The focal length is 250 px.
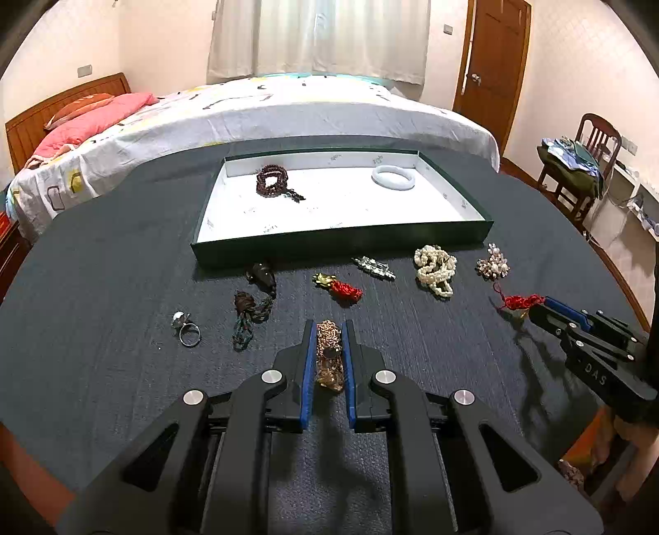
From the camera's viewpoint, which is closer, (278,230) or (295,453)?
(295,453)

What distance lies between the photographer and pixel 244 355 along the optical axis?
0.172 metres

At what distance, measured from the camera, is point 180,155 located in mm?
492

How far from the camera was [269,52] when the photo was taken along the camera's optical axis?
4.294ft

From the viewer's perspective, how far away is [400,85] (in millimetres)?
1638

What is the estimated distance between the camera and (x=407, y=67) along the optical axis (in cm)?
148.1

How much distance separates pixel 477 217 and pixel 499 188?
0.767ft

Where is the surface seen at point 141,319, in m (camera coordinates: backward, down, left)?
(-0.181, 0.049, 0.171)

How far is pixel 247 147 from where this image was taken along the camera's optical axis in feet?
1.642

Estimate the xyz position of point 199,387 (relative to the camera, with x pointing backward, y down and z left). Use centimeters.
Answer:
(-14.9, 8.7, 9.3)

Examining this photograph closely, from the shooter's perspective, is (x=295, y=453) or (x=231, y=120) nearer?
(x=295, y=453)

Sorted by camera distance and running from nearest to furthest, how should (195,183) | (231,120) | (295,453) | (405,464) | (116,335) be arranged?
(405,464)
(295,453)
(116,335)
(195,183)
(231,120)

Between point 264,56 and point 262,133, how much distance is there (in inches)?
56.90

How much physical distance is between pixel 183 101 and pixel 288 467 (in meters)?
1.381

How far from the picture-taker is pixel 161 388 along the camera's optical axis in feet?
0.467

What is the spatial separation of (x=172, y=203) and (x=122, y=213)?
0.102 m

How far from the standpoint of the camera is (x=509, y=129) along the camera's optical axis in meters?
1.915
